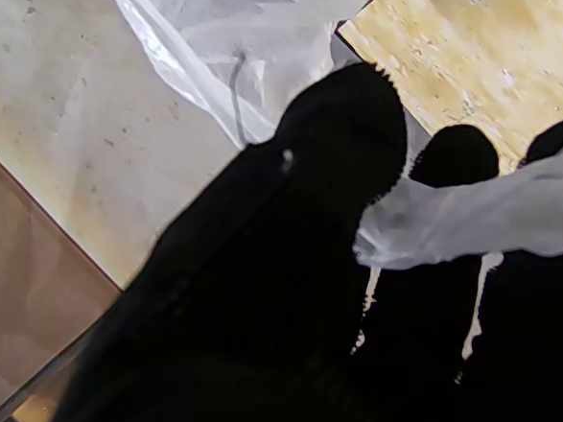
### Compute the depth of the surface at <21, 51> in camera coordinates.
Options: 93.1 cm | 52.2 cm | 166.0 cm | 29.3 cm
52.2 cm

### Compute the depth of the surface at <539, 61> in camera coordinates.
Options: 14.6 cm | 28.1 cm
28.1 cm

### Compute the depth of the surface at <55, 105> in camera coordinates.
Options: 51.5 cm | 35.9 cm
51.5 cm

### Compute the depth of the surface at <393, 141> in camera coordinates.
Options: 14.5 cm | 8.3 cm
8.3 cm

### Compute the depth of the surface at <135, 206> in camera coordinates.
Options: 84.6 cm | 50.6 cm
50.6 cm

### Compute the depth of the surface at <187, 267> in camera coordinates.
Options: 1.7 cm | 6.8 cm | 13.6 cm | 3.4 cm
6.8 cm

